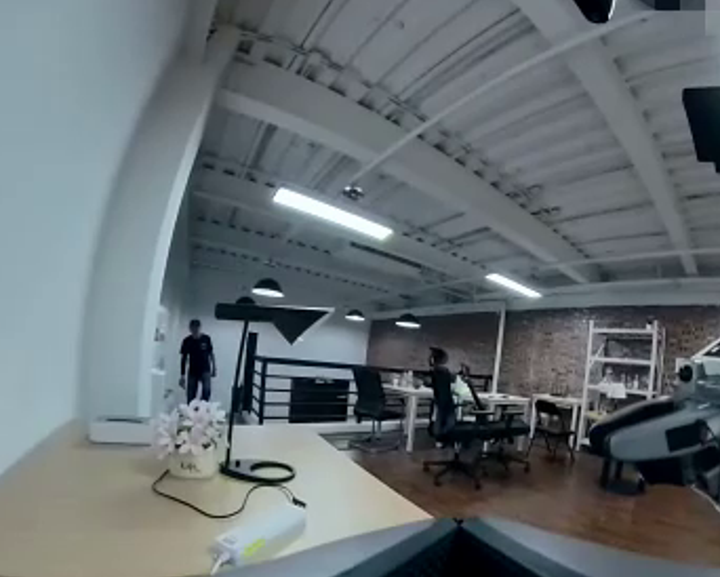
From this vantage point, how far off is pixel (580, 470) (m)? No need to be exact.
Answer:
The depth is 2.62 meters.
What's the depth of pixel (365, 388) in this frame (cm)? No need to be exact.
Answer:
Roughly 367 centimeters.
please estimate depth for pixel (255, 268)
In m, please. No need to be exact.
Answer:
That's 5.71 meters.
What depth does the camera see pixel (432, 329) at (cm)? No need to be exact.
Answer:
That's 523 centimeters.
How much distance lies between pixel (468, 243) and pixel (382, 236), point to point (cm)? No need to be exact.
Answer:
149 centimeters
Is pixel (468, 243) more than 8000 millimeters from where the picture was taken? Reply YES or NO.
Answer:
NO
